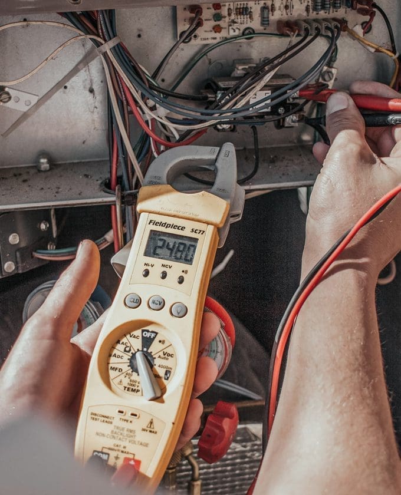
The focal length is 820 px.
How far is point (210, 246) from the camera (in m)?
0.596
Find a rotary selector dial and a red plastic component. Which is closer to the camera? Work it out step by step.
Rotary selector dial: pixel (137, 365), depth: about 56.9 cm
Red plastic component: pixel (218, 432), depth: about 64.0 cm
Depths: 56.9 < 64.0
Closer: rotary selector dial
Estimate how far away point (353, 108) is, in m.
0.659
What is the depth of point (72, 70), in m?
0.675
